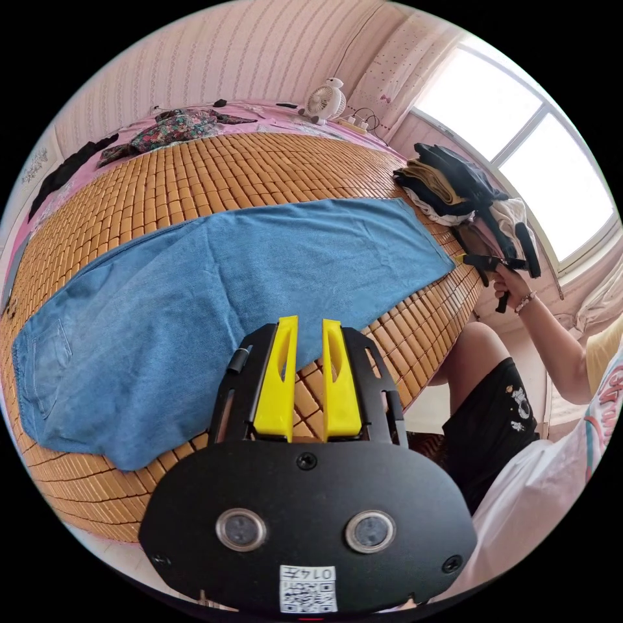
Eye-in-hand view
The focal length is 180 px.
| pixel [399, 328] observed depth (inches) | 9.7 |
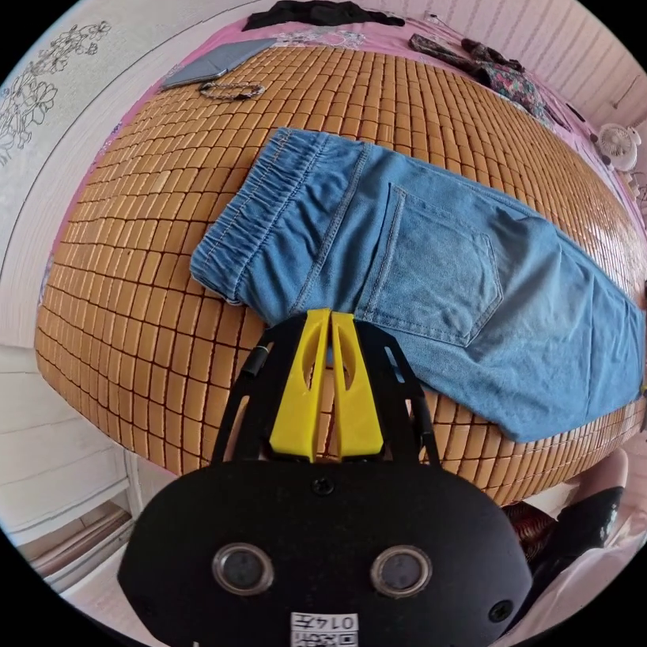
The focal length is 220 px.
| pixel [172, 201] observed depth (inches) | 7.7 |
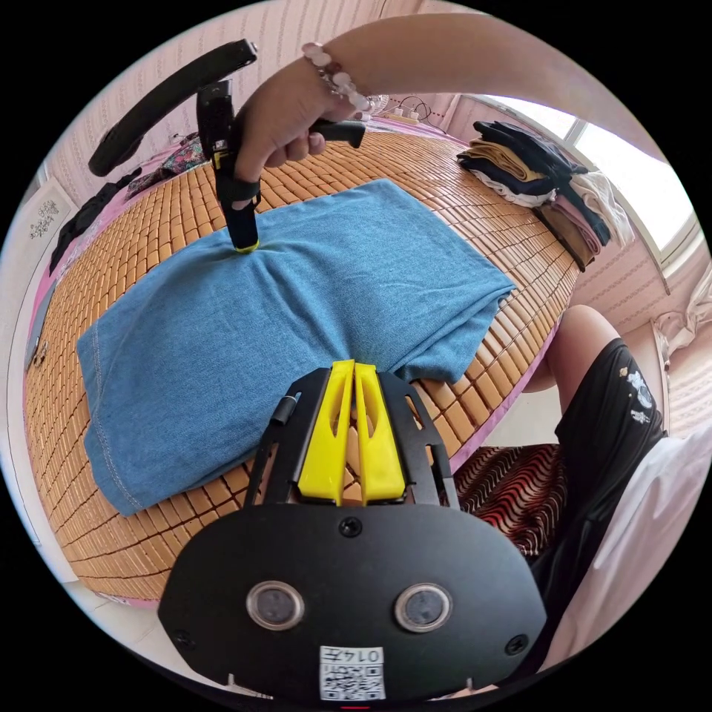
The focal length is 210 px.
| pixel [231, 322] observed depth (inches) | 6.4 |
